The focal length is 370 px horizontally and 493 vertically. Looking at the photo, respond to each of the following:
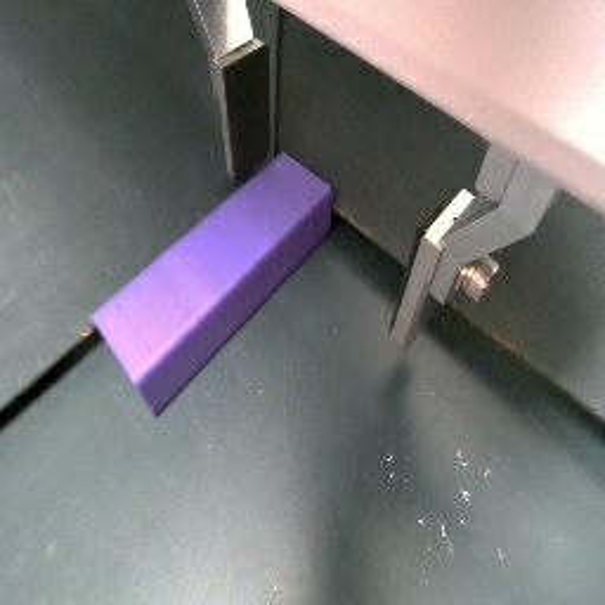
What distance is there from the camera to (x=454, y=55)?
0.061 metres

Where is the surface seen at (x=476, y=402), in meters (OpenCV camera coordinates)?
(0.067, 0.027, 0.136)

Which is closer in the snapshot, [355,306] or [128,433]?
[128,433]

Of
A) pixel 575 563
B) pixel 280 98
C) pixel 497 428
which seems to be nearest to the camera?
pixel 575 563

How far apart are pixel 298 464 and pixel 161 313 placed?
2.50 inches

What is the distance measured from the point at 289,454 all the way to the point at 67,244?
0.104 metres

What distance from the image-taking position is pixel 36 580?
113 millimetres

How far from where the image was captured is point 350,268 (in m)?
0.169

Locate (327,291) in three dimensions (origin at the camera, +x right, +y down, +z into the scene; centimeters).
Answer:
(1.4, -0.4, 16.3)

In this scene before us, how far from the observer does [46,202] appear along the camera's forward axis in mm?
138

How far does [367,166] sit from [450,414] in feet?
0.278

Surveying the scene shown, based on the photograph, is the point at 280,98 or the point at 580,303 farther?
the point at 280,98

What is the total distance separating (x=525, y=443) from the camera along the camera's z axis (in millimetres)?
128

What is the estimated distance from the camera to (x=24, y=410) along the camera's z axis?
140mm

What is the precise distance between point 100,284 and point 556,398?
17.9 cm

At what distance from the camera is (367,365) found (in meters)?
0.145

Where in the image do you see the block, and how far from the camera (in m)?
[220, 268], 0.144 m

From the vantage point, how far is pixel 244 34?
154 mm
